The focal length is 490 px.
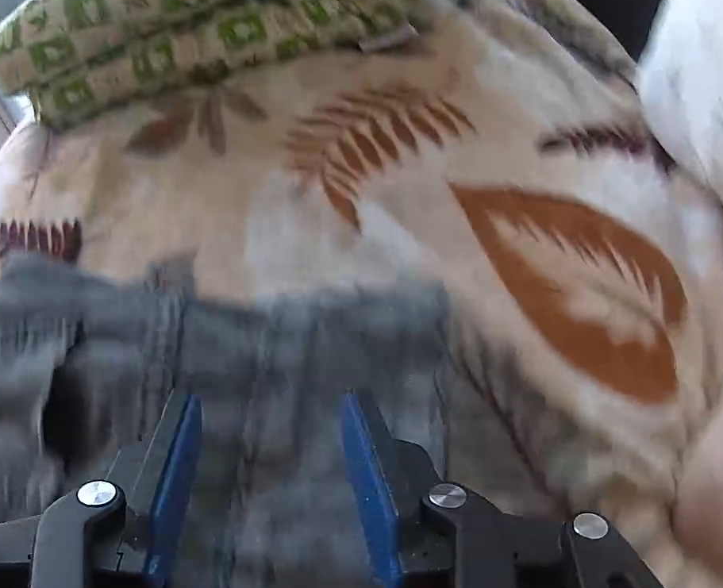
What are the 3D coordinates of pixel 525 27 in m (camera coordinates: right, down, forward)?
(0.158, -0.232, 0.376)

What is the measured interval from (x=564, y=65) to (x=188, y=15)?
0.344m

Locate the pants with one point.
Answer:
(271,349)

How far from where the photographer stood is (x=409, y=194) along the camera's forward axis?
1.000 ft

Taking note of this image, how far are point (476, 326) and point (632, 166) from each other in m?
0.178

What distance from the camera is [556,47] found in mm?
355

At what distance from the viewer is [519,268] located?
263mm

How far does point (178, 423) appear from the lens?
9.9 cm

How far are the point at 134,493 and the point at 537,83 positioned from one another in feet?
1.293

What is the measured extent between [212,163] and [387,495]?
32.6 cm

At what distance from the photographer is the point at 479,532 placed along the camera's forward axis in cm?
7.0

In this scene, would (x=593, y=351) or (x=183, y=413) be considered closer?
(x=183, y=413)

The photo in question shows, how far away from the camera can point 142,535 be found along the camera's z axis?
0.067 m

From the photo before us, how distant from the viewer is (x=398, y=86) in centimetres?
38.7

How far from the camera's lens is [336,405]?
21.2 cm

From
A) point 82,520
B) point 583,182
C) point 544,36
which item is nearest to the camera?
point 82,520

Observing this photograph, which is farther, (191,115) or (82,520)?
(191,115)

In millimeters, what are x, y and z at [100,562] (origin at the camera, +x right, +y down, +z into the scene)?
(-38, 43, 59)
